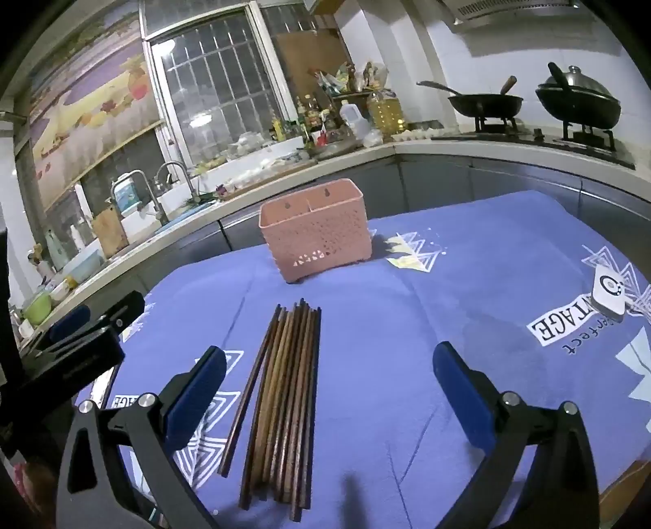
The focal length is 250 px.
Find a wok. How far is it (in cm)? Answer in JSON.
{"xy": [500, 105], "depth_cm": 53.3}
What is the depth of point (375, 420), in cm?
18.8
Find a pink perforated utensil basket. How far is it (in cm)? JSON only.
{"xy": [315, 230], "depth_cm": 36.9}
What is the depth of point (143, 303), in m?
0.143
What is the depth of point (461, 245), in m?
0.364
